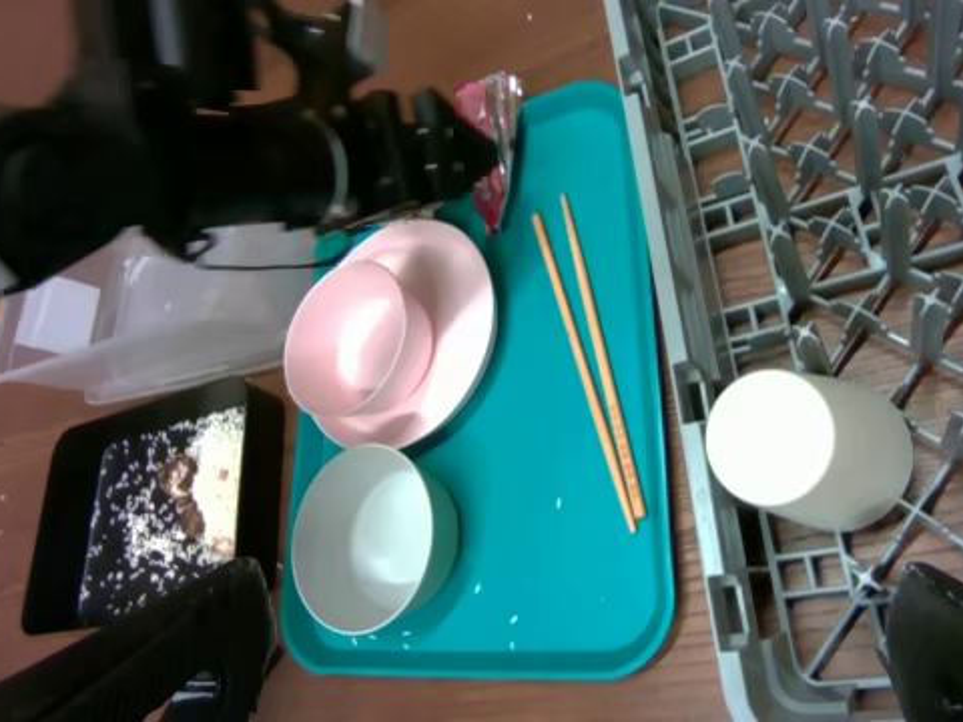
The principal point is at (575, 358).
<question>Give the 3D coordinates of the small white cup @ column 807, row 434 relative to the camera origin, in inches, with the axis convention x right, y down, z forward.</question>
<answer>(3.6, 1.2, 10.1)</answer>
